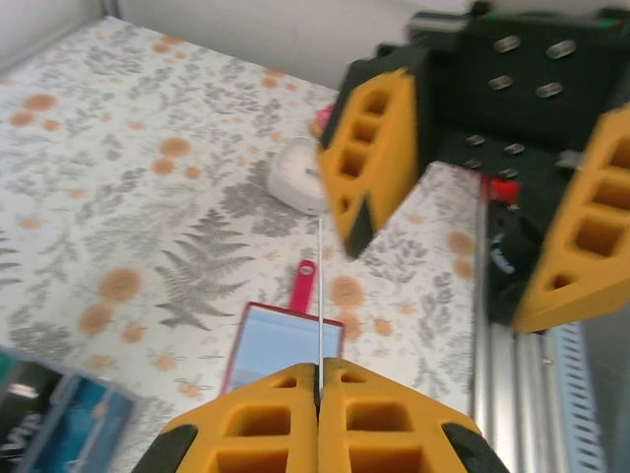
Along the viewing direction, how far away is the spot at pixel [70, 127] (centimetres)?
=> 51.6 cm
Please identify which of the spot at pixel [108, 139] and the spot at pixel [423, 304] is nearest the camera.
=> the spot at pixel [423, 304]
Is it the case that the spot at pixel [340, 317] is closer to the camera than the spot at pixel [85, 100]? Reply YES or NO.
=> YES
Which one is deeper in the image, the spot at pixel [127, 162] or the spot at pixel [544, 410]?
=> the spot at pixel [127, 162]
How much distance lies between the spot at pixel [544, 410] and the spot at pixel [340, 317], point to point (centimetres)?
=> 22.6 cm
